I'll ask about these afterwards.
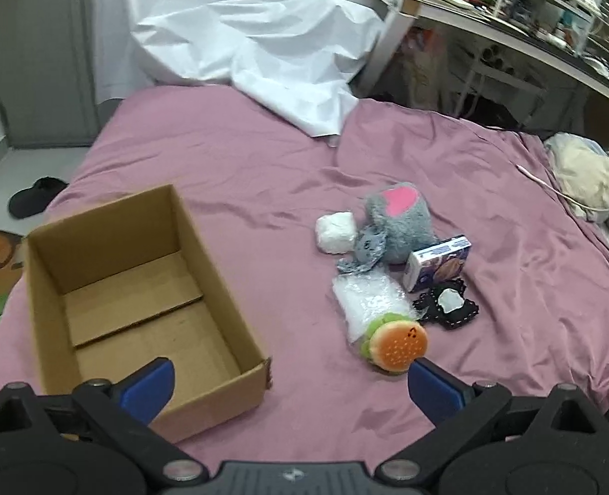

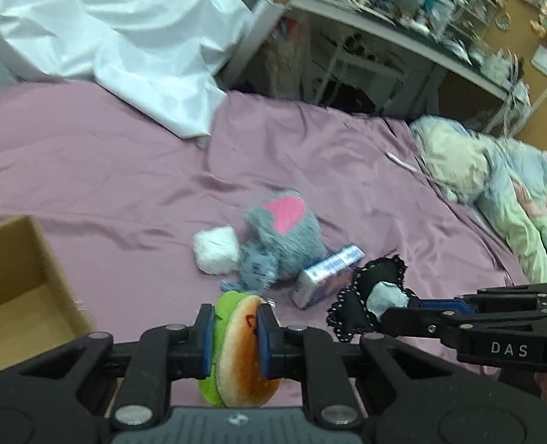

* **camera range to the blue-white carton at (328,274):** 329 millimetres
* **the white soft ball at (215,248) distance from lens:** 338 millimetres
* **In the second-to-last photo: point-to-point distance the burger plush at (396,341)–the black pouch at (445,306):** 88 millimetres
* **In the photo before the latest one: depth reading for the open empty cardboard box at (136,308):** 333 millimetres
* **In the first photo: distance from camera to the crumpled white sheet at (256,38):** 702 millimetres
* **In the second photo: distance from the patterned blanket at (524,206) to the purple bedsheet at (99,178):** 802 millimetres
